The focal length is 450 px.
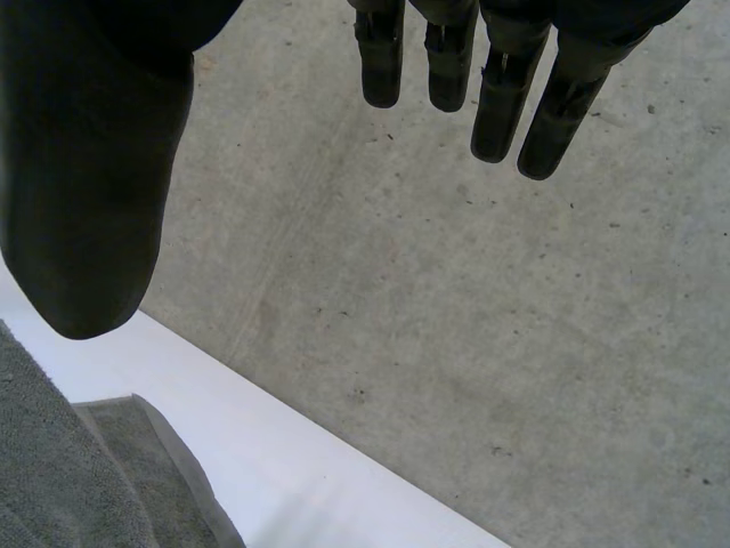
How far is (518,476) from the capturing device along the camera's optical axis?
60.7 cm

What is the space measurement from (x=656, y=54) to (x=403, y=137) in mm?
333

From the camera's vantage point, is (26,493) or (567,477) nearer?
(26,493)

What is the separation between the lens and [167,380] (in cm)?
58.9

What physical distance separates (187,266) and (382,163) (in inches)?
13.86

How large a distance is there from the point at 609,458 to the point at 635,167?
14.87 inches

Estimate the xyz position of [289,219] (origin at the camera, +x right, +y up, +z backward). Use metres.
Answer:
(-0.109, 0.076, -0.681)

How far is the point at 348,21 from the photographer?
65.4 cm

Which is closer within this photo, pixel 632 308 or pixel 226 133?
pixel 632 308

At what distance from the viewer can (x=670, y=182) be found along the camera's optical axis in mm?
560

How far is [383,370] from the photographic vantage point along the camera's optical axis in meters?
0.649

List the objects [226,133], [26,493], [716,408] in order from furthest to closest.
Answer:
[226,133] → [716,408] → [26,493]

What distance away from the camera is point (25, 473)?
1.021 ft

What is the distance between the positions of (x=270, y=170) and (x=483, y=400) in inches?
17.93

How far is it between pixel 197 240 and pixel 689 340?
705 mm

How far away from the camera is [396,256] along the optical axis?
2.109 feet

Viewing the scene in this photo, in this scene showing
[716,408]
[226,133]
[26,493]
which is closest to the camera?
[26,493]

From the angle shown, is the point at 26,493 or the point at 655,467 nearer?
the point at 26,493

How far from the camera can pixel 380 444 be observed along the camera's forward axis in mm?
652

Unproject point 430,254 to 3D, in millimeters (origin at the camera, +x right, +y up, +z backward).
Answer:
(97, 23, -631)

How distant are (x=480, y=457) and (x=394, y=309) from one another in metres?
0.235

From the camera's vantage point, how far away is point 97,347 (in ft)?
1.919

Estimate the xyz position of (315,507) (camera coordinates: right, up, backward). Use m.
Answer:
(-0.050, -0.261, -0.492)
